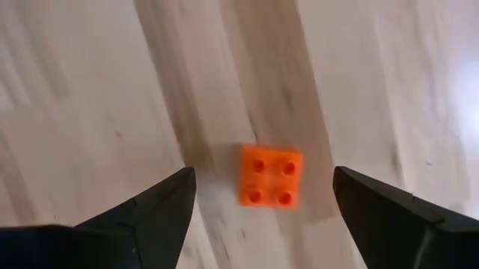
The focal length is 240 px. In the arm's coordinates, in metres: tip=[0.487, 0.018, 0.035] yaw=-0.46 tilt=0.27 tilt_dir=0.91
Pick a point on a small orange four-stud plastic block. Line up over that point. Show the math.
Small orange four-stud plastic block: at (272, 168)
Going straight down, the gripper lands at: (262, 166)
Gap right in the image ≈ 0.005 m
Gap up in the image ≈ -0.002 m
Image right, in the arm's axes = (cos(yaw), sin(yaw)) = (cos(-0.46), sin(-0.46)) = (0.896, -0.444)
Image up, in the arm's axes = (-sin(yaw), cos(yaw)) = (0.444, 0.896)
Move = gap right × image right + gap up × image up = 0.005 × (0.896, -0.444) + (-0.002) × (0.444, 0.896) = (0.004, -0.004) m
Goal = tip + move = (0.487, 0.018) + (0.004, -0.004) = (0.491, 0.014) m
Length of the move = √(0.004² + (-0.004)²) = 0.006 m
Lined up to begin with (within 0.02 m)? 0.006 < 0.02, so yes
